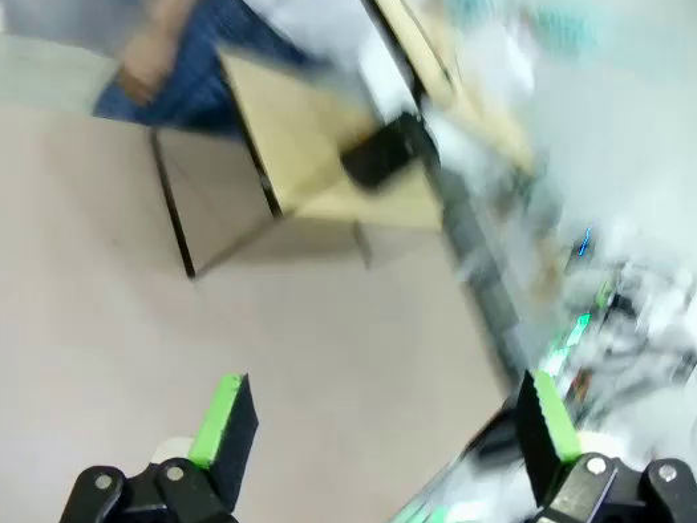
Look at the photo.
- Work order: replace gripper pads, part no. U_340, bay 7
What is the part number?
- U_340
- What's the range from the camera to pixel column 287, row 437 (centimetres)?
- Roughly 55.5 centimeters from the viewpoint.
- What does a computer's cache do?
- It keeps frequently used data close at hand so it can be accessed faster.
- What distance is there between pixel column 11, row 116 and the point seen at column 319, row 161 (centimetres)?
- They're about 36.1 centimeters apart.
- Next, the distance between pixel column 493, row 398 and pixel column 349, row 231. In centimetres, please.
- About 55.0 centimeters, straight-line.
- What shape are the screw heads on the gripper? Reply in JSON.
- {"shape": "round"}
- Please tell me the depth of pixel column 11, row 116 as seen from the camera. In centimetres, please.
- It's 41.3 centimeters away.
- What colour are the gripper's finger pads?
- They are bright green and black.
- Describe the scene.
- The view looks down past two gripper fingers at a pale floor, with much of the image blurred. Near the top, someone in blue is next to a light wooden piece of furniture with dark thin legs. On the right is a cluttered area with cables, assorted items and some small glowing lights.
